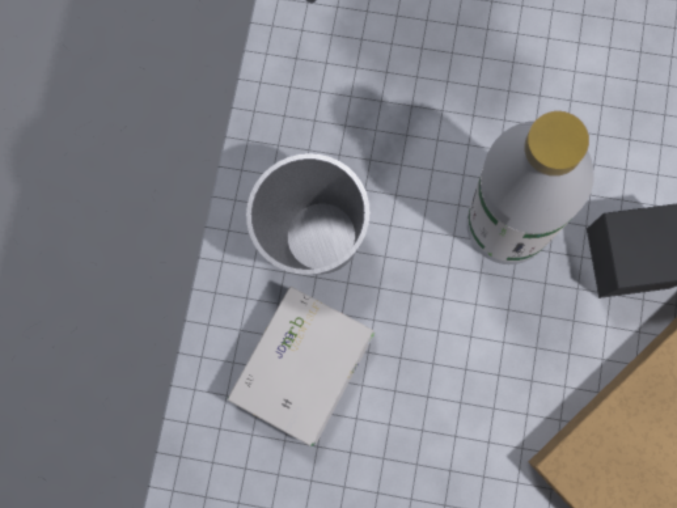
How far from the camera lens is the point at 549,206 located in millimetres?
403

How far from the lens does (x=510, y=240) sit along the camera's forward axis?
0.47 m

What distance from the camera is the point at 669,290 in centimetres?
53.5

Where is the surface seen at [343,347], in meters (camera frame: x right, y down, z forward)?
(0.004, 0.064, 0.519)

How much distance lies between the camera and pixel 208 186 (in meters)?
1.31

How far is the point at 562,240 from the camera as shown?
0.55 meters

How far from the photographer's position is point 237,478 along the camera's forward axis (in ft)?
1.77

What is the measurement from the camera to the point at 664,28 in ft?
1.87

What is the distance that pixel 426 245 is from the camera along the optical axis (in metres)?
0.56

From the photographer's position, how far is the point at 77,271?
1.30m

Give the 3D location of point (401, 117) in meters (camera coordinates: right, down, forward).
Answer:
(0.048, -0.105, 0.576)
